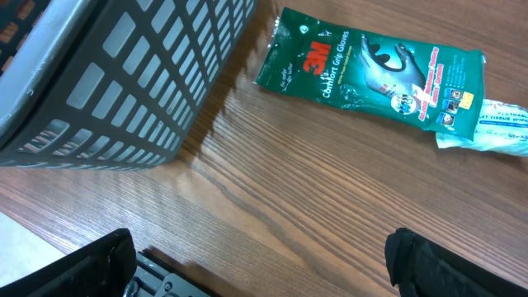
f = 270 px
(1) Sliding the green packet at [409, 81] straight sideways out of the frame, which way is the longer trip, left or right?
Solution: left
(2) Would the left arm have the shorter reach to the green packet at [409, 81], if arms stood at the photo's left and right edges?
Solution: no
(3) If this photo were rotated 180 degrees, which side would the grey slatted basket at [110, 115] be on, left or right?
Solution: right
